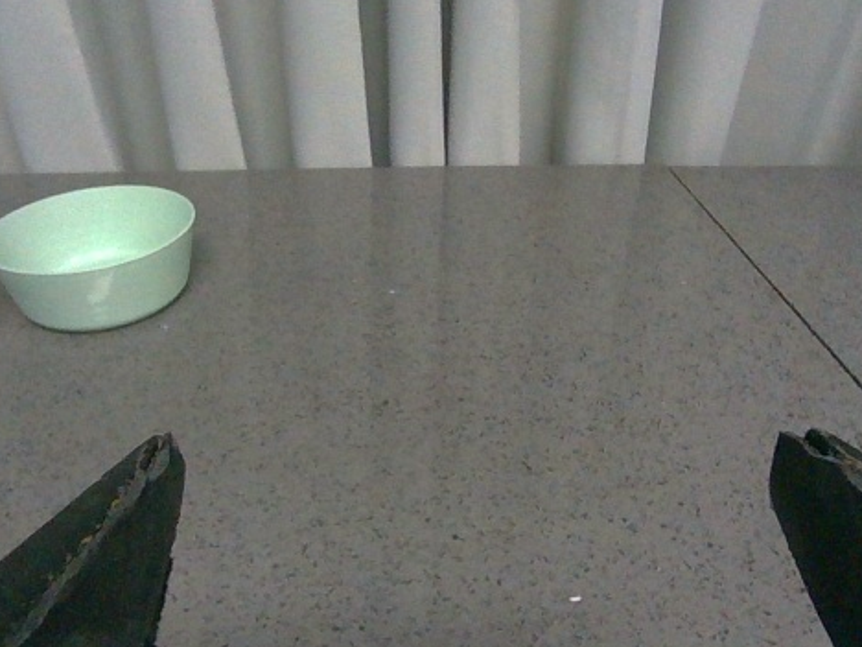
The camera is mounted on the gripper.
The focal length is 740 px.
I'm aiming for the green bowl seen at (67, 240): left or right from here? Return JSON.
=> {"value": "left"}
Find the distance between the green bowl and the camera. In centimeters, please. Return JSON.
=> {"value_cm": 47.0}
